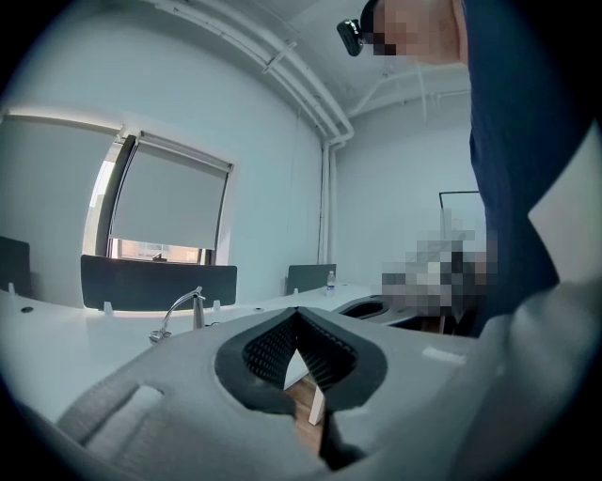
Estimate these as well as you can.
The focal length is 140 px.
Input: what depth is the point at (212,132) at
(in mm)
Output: 775 mm.
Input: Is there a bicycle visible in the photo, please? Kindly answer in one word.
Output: No
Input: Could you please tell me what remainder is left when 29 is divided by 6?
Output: The remainder is 5 when 29 is divided by 6.
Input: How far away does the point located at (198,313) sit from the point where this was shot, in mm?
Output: It's roughly 301 mm from the lens.
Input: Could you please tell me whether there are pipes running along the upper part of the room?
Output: Yes, there are.
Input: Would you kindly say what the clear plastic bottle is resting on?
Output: The bottle is on the white desk.
